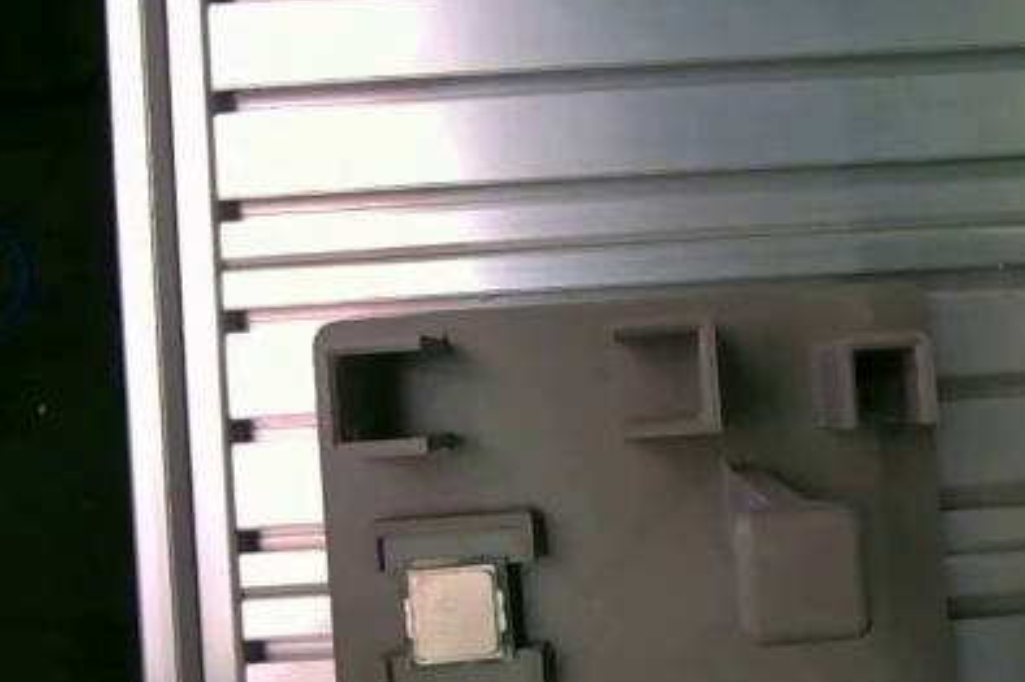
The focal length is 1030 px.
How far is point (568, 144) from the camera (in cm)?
37.5
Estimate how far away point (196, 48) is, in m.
0.372
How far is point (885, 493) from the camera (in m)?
0.370
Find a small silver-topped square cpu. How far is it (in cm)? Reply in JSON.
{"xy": [453, 600], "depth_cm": 35.3}
